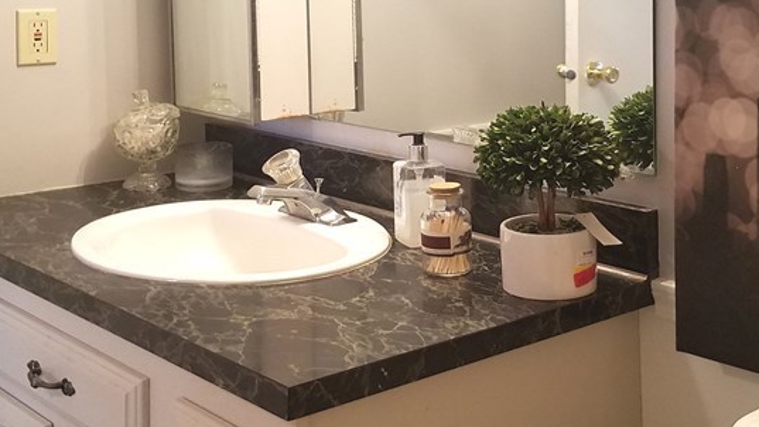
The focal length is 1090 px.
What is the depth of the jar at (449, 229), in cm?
160.7
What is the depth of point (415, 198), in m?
1.747
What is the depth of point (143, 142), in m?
2.176
